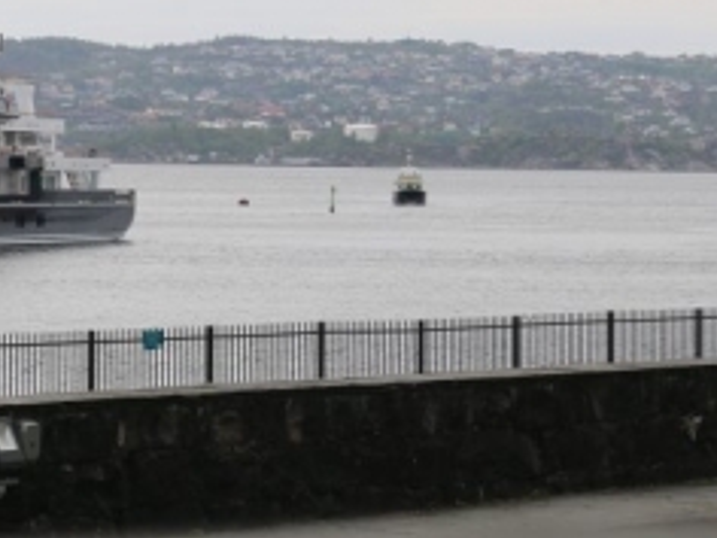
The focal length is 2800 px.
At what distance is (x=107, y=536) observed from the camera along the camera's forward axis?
721 inches

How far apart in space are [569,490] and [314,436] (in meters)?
2.34

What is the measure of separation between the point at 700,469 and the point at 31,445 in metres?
6.11

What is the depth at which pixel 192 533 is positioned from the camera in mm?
18631

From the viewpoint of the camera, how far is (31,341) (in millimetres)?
21474

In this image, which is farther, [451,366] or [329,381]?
[451,366]

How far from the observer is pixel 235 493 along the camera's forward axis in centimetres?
1904

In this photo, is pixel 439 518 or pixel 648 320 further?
pixel 648 320

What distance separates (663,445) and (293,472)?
3.50 meters

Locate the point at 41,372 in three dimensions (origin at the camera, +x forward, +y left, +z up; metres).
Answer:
(24.25, 2.75, -0.90)

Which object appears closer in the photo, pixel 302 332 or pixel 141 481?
pixel 141 481

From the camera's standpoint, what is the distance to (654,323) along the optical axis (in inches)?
1025

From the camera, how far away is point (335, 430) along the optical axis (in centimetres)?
1957

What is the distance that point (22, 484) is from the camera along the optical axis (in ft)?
59.0

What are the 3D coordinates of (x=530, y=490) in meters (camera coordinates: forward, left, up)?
(20.59, -1.26, -1.62)

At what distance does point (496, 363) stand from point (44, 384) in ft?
16.2

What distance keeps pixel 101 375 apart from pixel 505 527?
696 centimetres

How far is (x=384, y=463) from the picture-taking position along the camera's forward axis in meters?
19.8

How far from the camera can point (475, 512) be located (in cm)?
1992

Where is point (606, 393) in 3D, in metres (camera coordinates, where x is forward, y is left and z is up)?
(21.08, -1.86, -0.93)

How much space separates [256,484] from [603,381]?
127 inches
